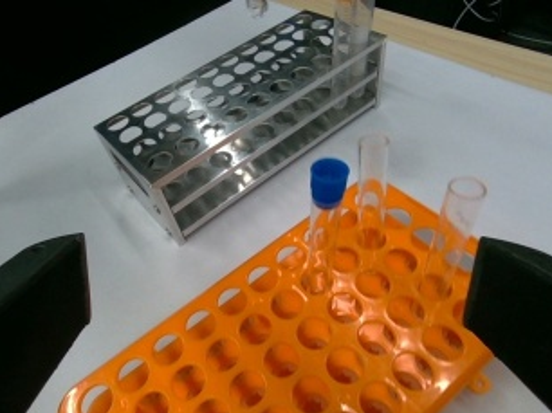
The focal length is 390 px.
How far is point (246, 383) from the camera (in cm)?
20.2
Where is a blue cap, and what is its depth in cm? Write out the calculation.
Location: (331, 170)
Endpoints: (330, 159), (330, 208)
Size in pixels = 208 - 159 = 49 px
True size ≈ 2.1 cm
Depth = focal length * true size / size in pixels = 390 * 2.1 / 49 = 16.7 cm
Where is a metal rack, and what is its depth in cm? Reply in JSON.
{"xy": [197, 143], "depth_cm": 29.1}
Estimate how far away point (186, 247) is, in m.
0.322
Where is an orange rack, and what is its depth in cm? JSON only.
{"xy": [271, 357], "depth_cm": 20.6}
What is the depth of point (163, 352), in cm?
22.1
